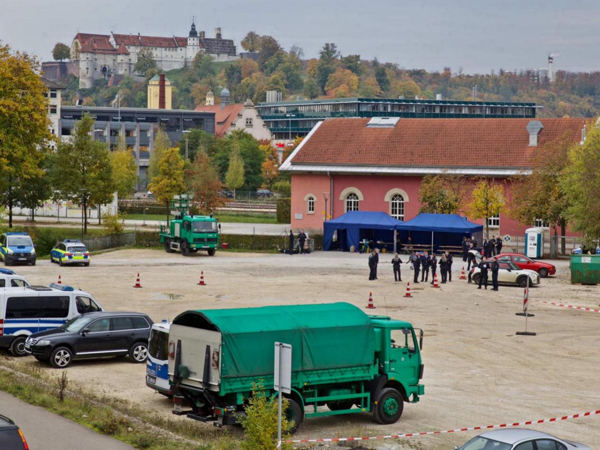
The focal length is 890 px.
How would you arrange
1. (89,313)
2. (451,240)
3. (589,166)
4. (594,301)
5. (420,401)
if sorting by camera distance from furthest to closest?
1. (451,240)
2. (589,166)
3. (594,301)
4. (89,313)
5. (420,401)

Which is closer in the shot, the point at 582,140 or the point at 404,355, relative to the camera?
the point at 404,355

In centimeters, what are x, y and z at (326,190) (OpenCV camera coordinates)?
(195, -259, 6641)

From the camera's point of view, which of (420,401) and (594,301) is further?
(594,301)

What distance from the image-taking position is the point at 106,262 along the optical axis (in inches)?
1896

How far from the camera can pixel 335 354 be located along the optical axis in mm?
16432

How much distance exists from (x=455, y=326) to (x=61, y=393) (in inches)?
600

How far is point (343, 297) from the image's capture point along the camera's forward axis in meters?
35.3

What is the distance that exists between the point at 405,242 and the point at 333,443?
4140 cm

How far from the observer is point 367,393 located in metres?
17.0

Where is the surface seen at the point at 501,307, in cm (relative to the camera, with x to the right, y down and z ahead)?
(763, 311, 3392)

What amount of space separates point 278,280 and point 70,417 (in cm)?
2425

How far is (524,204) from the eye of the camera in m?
54.0

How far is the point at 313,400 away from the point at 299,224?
5165 cm

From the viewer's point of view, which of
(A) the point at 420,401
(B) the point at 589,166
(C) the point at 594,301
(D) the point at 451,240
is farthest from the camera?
(D) the point at 451,240

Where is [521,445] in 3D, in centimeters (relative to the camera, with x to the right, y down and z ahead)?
(307, 306, 1246)

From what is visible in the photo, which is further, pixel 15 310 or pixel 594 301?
pixel 594 301

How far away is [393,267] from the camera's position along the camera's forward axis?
133 feet

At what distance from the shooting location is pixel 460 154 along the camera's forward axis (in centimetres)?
6350

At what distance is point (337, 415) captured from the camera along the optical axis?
17730 millimetres

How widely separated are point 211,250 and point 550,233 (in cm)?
2104

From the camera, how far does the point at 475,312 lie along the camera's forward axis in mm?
32493

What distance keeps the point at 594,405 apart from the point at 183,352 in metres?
9.01
